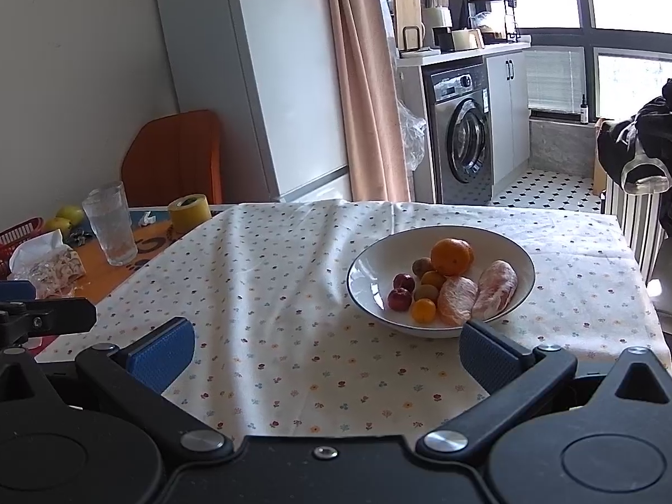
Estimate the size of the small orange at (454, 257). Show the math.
Actual size ~ 4.8 cm
Edges: (430, 257), (474, 257)
Size in pixels = 474 - 430 = 44 px
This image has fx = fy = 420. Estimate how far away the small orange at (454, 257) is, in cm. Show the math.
Distance from the camera = focal length * actual size / size in pixels = 420 * 4.8 / 44 = 45.8 cm
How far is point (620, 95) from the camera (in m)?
2.125
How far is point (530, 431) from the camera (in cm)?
5.5
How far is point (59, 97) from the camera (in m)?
1.196
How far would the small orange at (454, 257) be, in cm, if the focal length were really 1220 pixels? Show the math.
Distance from the camera = focal length * actual size / size in pixels = 1220 * 4.8 / 44 = 133.1 cm
